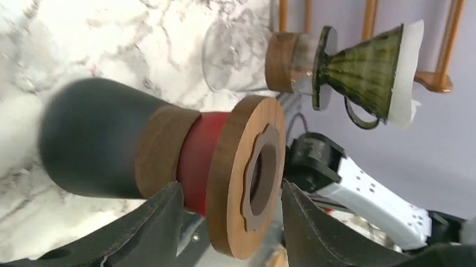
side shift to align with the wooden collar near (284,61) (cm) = 4.6 to the right
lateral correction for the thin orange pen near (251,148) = Not found
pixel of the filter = (408,65)
